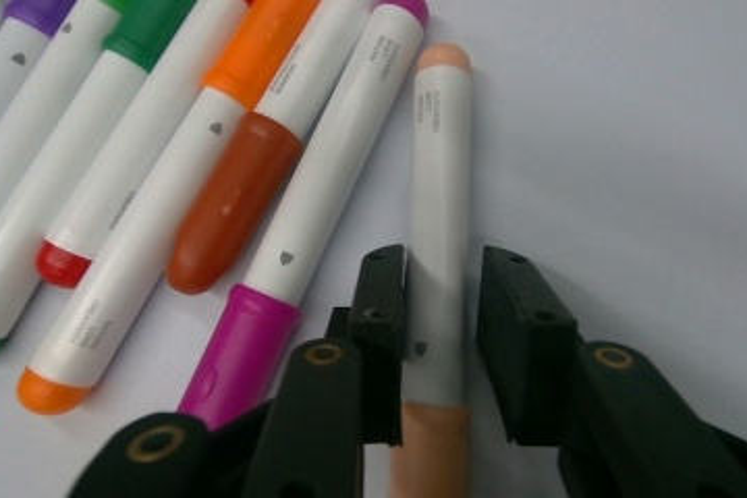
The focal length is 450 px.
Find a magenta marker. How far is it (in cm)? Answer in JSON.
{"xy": [229, 384], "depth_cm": 10.4}
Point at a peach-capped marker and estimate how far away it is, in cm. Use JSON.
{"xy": [430, 461], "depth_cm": 8.4}
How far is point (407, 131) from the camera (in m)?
0.126
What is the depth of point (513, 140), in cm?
12.2
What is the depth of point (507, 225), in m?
0.118
